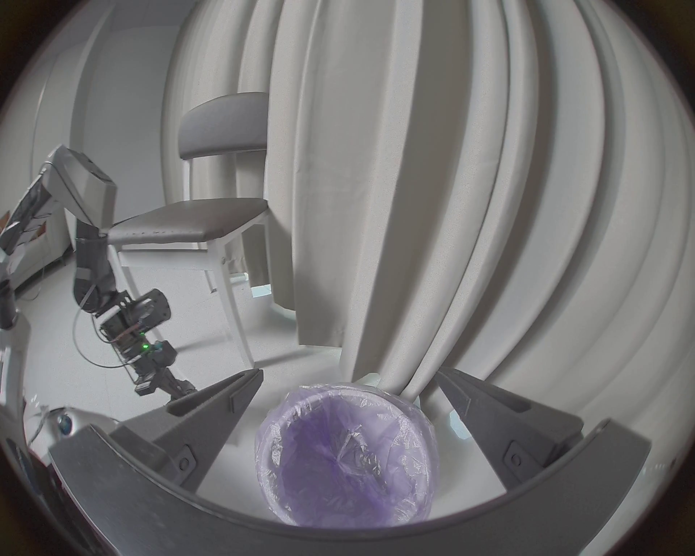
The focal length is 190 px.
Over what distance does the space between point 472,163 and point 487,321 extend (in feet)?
0.804

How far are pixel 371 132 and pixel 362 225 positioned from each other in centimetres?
19.2

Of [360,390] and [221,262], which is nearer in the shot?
[360,390]

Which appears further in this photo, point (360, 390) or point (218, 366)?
point (218, 366)

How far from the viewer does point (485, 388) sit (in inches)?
2.28

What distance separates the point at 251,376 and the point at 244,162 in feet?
2.403

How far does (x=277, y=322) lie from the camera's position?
2.301 ft

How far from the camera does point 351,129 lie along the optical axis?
0.982ft

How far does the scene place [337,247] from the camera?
0.427 meters

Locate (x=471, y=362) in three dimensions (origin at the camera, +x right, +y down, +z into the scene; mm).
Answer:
(224, 148, 282)

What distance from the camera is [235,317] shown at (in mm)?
403

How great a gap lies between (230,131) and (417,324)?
0.761 m

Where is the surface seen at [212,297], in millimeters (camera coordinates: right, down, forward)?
(-623, 81, 751)

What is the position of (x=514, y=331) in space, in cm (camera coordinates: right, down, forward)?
(23.6, 7.3, 20.5)

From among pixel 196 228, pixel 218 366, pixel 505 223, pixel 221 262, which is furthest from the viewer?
pixel 218 366

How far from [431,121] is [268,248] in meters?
0.604

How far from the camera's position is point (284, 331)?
66.7cm

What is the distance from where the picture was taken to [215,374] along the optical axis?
46.9 centimetres

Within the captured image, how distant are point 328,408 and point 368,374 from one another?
0.252 metres

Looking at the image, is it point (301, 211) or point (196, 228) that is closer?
point (196, 228)

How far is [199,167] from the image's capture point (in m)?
0.566

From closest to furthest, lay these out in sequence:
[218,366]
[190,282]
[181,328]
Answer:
[218,366] < [181,328] < [190,282]

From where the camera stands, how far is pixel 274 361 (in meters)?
0.552
